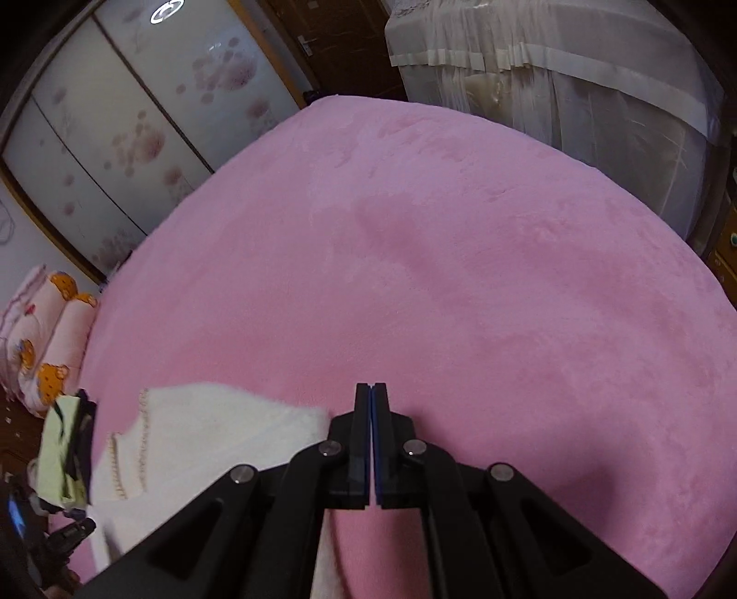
Could you tell me how far apart the surface at (x=377, y=171) and the surface at (x=377, y=285) really are?
A) 18.4cm B) 37.4cm
Answer: A
Need to know the nearer one: the surface at (x=434, y=333) or the surface at (x=377, y=285).
A) the surface at (x=377, y=285) B) the surface at (x=434, y=333)
Answer: B
How far off is the surface at (x=555, y=520) from the surface at (x=434, y=333)?
A) 27.8cm B) 13.3cm
Answer: B
Nearer to camera: the surface at (x=544, y=214), or the surface at (x=555, y=520)?
A) the surface at (x=555, y=520) B) the surface at (x=544, y=214)
Answer: A
what depth is the surface at (x=348, y=112) at
A) 56.0cm B) 103.5cm
Answer: A
